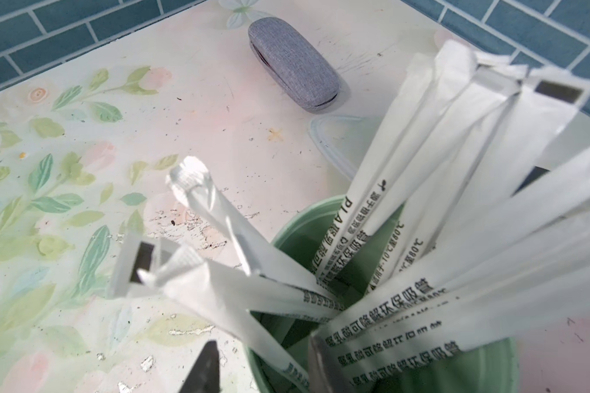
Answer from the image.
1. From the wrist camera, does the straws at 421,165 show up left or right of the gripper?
Should be right.
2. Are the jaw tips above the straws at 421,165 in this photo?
No.
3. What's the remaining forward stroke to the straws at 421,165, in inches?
1.9 inches from the fingertips.
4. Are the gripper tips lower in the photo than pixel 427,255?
Yes.
